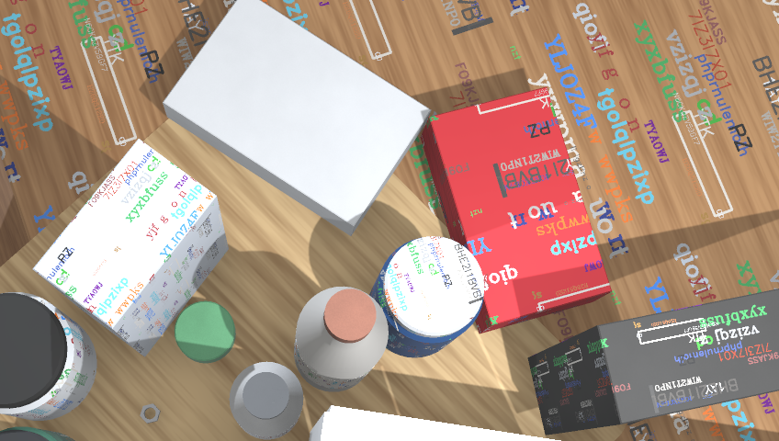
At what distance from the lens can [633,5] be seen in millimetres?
1028

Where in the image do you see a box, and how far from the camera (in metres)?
(138, 247), 0.764 metres

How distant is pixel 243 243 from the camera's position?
0.961 meters

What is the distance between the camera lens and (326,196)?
3.057ft

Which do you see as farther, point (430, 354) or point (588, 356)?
point (430, 354)

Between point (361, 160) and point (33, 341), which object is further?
point (361, 160)

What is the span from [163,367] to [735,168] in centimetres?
47.6

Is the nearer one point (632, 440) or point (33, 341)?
point (33, 341)

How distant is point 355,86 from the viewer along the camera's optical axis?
3.118ft

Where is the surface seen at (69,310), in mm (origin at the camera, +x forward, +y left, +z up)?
(940, 240, -67)

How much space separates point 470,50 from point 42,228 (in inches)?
14.26

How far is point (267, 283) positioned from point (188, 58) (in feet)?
0.622

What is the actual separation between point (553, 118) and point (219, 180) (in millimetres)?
260

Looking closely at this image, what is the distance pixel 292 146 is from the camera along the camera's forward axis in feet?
3.074

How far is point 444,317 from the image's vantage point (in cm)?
82.6

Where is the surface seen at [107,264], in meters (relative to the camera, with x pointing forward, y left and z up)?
(0.761, 0.170, -0.026)

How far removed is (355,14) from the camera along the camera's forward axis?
100.6 cm

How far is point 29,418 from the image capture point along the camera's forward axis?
0.879m
